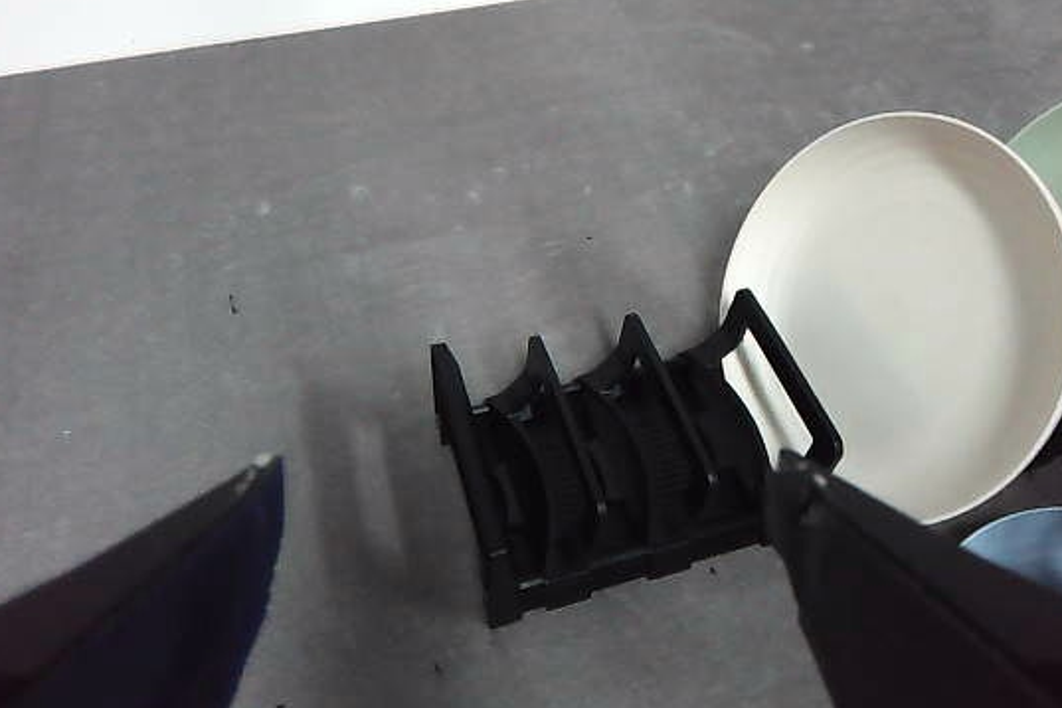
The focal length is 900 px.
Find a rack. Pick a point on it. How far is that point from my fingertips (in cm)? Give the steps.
Where the fingertips would meet: at (528, 483), depth ≈ 13.3 cm
Rack: at (614, 461), depth ≈ 48.7 cm
Forward = object depth - fingertip depth = 48.7 - 13.3 = 35.4 cm
Right of the fingertips ≈ 4.6 cm
Down from the fingertips ≈ 6.0 cm
Straight-line distance = √(forward² + right² + down²) = √(35.4² + 4.6² + 6.0²) = 36.2 cm
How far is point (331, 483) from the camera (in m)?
0.494
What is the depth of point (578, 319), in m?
0.576
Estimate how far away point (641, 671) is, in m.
0.433
